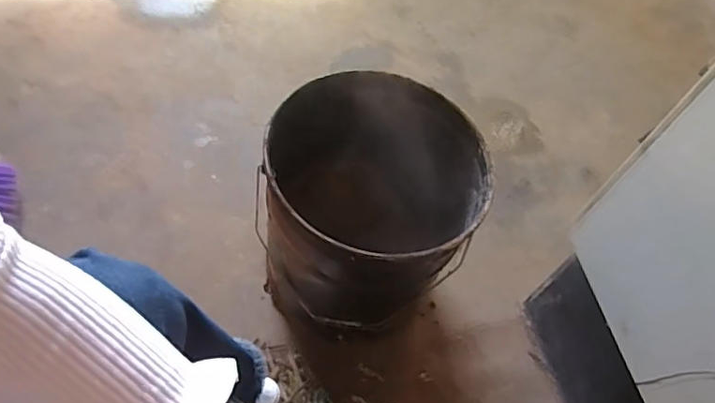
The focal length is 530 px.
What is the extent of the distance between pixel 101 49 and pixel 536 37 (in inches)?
46.12

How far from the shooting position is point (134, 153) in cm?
108.9

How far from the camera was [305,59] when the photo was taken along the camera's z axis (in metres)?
1.30

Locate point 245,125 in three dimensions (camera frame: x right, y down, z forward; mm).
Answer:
(-246, -169, 1175)

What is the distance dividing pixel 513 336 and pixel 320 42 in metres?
0.83

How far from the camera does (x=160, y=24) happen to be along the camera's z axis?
133.3 centimetres

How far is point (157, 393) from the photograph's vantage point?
305mm

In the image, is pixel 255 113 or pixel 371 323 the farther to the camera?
pixel 255 113

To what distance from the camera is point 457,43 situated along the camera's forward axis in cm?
144.1

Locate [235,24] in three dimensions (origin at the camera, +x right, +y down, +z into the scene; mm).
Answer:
(-316, -458, 1381)

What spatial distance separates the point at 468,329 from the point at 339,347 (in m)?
0.23

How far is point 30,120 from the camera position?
116.5 cm

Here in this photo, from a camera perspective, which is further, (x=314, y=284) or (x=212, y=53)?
(x=212, y=53)

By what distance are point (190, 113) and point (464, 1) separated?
0.85 m

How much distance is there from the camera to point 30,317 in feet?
0.95

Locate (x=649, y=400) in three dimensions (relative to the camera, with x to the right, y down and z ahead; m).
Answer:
(0.352, 0.240, 0.640)

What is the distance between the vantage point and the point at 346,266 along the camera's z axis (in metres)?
0.66

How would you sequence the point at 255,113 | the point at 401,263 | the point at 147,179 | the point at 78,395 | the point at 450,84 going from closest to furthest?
the point at 78,395 < the point at 401,263 < the point at 147,179 < the point at 255,113 < the point at 450,84

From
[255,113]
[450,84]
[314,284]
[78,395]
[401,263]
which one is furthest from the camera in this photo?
[450,84]

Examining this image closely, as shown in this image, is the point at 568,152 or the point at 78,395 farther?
the point at 568,152

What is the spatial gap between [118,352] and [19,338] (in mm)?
51

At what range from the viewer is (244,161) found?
1.11m

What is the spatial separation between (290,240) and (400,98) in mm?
264
